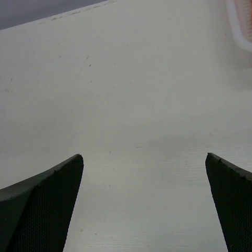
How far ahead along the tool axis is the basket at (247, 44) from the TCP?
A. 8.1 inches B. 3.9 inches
A

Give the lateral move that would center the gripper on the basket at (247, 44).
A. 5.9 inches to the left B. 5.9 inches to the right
B

